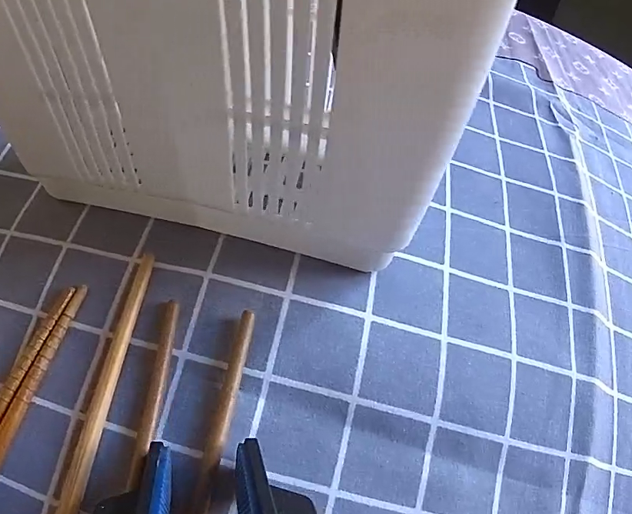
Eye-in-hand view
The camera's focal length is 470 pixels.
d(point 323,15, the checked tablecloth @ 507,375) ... 0.120 m
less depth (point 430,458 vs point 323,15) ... point 323,15
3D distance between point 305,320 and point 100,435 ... 0.070 m
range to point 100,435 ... 0.117 m
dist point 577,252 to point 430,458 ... 0.110 m
